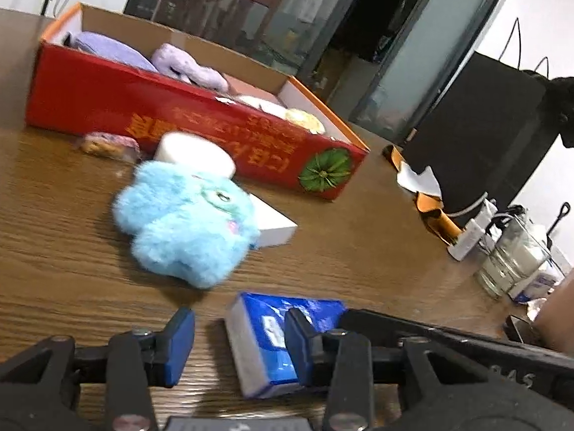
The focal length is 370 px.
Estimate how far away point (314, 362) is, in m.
0.100
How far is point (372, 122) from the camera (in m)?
2.559
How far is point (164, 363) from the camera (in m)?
0.095
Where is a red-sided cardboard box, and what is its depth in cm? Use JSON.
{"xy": [82, 94], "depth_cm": 24.9}
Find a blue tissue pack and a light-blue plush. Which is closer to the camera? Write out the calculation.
Blue tissue pack: at (255, 318), depth ≈ 17.5 cm
Light-blue plush: at (192, 224), depth ≈ 20.4 cm
Depths: 17.5 < 20.4
Answer: blue tissue pack
